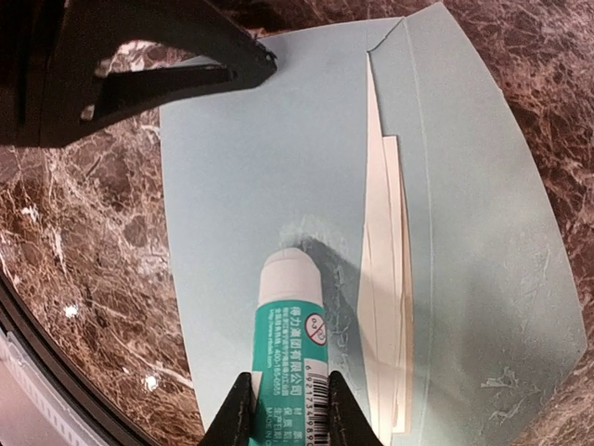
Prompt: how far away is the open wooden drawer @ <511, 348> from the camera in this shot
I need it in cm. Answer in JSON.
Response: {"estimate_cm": null}

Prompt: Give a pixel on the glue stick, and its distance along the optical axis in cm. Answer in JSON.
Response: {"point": [290, 325], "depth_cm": 8.7}

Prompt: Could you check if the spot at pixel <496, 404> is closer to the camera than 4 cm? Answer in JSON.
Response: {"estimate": false}

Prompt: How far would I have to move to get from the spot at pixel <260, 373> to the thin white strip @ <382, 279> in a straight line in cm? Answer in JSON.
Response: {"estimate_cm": 5.5}

